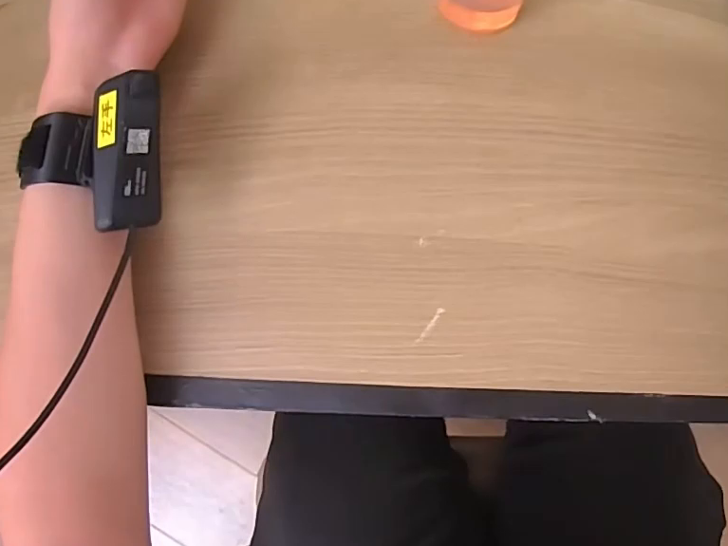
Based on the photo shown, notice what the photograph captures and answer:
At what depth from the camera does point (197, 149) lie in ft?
1.02

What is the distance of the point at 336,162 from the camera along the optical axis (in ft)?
1.00

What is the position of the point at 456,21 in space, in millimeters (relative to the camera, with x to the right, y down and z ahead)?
(43, -140, 301)

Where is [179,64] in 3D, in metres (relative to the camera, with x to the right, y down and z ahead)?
(-0.113, -0.124, 0.320)

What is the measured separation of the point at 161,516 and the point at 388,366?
99.7cm

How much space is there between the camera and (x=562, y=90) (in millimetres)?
301

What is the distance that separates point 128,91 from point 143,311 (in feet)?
0.40

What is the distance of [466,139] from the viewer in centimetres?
30.1

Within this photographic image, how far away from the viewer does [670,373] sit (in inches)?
10.95

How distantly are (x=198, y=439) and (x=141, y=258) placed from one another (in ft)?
2.60

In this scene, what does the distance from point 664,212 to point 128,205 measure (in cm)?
27.0

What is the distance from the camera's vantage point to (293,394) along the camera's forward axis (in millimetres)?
292

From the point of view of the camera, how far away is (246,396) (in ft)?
0.96

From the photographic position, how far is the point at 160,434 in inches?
42.54

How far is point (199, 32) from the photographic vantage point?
0.32 metres

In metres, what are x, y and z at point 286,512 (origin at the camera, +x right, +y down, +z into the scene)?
(-0.072, 0.197, 0.468)
